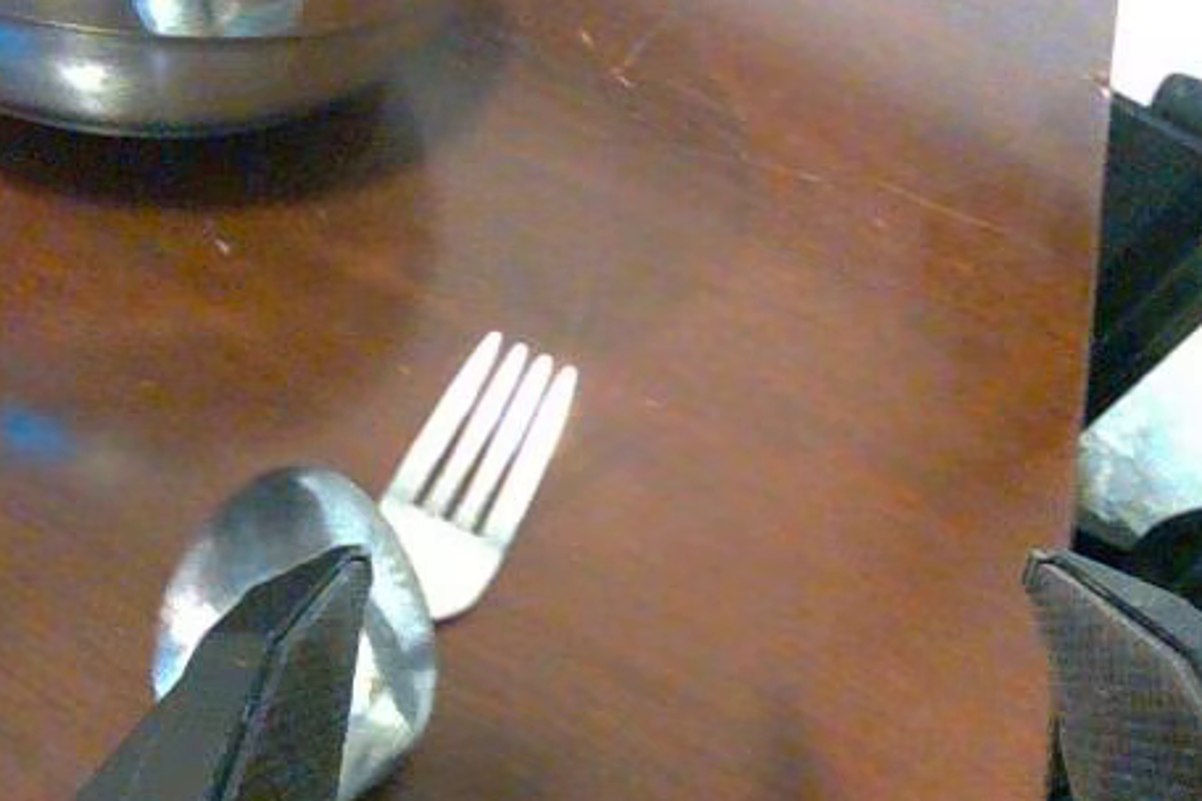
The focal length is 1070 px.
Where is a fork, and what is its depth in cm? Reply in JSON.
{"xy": [467, 478], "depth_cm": 18.9}
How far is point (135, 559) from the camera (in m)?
0.162
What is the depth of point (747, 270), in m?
0.247
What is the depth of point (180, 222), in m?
0.210
